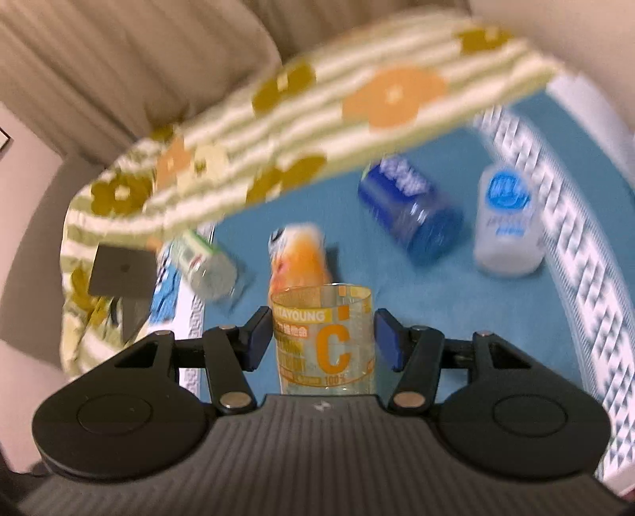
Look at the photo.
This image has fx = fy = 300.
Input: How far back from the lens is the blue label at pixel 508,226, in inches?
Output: 7.2 in
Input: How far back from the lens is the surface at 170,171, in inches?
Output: 42.9 in
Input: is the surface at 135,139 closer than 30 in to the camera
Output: No
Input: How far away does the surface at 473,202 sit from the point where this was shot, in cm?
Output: 26.7 cm
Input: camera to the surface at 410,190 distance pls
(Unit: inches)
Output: 9.3 in
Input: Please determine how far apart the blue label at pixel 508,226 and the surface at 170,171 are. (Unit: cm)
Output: 121.9 cm
